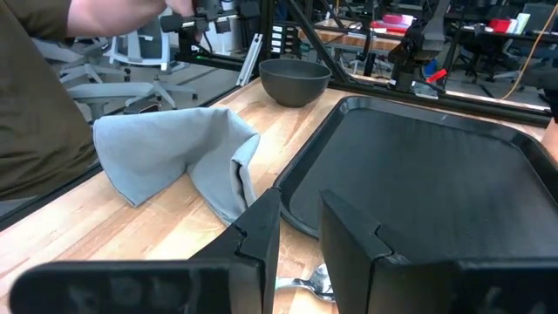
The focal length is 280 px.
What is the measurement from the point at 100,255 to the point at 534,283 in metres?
0.30

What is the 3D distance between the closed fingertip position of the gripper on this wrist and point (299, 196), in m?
0.23

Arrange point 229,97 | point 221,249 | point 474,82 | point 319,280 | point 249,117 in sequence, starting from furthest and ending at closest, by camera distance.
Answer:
1. point 474,82
2. point 229,97
3. point 249,117
4. point 319,280
5. point 221,249

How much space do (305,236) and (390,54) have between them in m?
0.59

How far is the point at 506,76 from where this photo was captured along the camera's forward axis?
11.989 ft

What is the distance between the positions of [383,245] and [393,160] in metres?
0.40

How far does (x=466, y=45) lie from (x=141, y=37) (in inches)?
152.44

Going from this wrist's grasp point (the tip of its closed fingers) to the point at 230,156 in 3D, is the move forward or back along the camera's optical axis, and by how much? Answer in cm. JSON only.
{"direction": "forward", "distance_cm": 20.2}

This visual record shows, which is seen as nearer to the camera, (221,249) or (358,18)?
(221,249)

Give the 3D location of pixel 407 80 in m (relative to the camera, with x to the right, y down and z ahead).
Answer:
(0.309, -0.180, 0.675)

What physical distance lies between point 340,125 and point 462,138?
226 mm

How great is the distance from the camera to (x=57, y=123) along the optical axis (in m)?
0.59

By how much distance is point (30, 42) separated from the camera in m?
0.53

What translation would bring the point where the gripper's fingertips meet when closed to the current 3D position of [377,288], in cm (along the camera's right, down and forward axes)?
(1.0, 0.9, -5.1)

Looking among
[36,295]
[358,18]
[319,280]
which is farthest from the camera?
[358,18]

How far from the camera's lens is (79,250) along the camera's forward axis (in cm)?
25.3

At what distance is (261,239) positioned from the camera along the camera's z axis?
6.8 centimetres

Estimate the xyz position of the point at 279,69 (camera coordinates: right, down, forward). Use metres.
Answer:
(0.002, -0.191, 0.627)

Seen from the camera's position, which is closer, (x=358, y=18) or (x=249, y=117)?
(x=249, y=117)

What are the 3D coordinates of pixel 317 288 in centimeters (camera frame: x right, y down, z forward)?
(3.3, 11.1, 23.6)

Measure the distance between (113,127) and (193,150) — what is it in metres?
0.09

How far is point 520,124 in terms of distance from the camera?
61.5 cm

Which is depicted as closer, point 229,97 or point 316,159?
point 316,159

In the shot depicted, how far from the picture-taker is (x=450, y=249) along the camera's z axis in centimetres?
28.8

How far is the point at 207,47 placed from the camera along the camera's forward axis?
0.87 m

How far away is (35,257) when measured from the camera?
243 mm

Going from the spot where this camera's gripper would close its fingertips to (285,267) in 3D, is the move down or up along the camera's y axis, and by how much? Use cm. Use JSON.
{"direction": "down", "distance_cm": 8.1}
